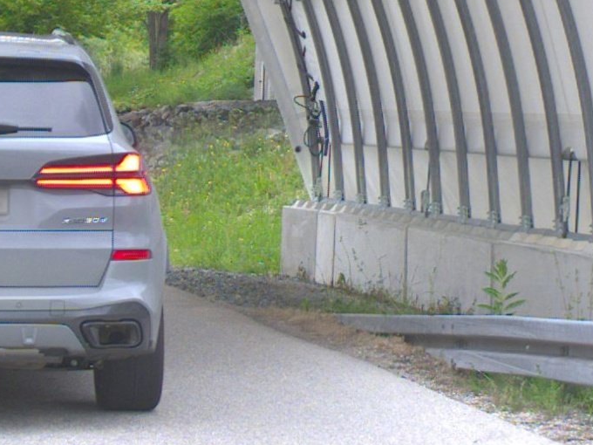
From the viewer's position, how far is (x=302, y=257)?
89.2ft

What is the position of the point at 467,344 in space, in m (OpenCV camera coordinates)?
(0.98, 0.69, 17.28)

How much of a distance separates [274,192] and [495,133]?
37.2 ft

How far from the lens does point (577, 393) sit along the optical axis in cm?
1459

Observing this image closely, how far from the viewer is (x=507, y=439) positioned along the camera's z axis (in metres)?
13.1

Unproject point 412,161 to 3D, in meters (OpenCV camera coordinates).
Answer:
(0.92, -0.48, 23.76)

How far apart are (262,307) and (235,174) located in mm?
12648

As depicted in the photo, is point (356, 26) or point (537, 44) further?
point (356, 26)

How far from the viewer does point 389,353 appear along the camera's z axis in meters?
17.8

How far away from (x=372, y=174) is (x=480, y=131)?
406 centimetres

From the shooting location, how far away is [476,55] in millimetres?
21478

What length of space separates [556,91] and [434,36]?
101 inches

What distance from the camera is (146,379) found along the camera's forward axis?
13285 millimetres

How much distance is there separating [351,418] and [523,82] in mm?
6992

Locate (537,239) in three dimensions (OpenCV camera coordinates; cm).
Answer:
(161, 11, 2005)

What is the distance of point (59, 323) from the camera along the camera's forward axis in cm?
1257

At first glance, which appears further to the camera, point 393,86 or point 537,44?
point 393,86

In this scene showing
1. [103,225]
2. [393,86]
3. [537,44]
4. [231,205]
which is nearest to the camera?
[103,225]

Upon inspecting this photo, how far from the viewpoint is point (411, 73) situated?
23.3 meters

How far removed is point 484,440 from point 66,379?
1879mm

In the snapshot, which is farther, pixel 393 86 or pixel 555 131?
pixel 393 86

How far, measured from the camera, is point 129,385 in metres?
13.4

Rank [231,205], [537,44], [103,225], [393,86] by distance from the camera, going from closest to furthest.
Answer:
[103,225]
[537,44]
[393,86]
[231,205]
